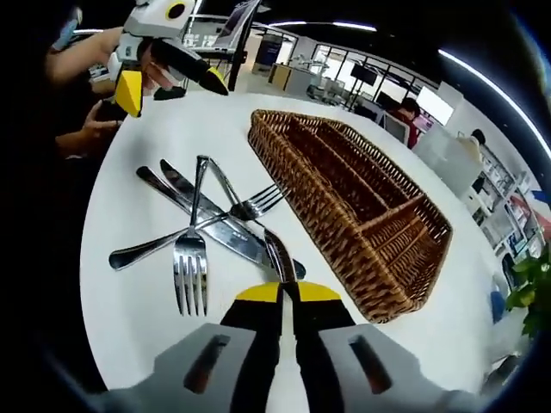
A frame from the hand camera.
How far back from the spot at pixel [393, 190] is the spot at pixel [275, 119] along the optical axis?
5.2 centimetres
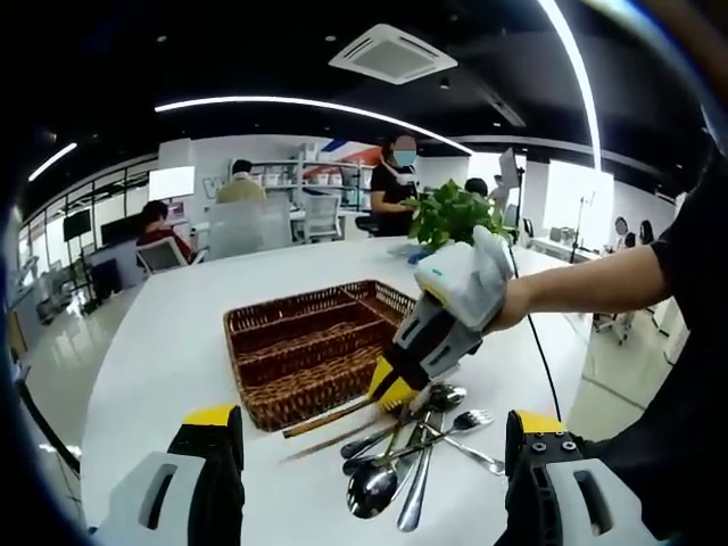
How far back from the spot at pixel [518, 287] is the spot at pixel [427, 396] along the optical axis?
7.4 centimetres
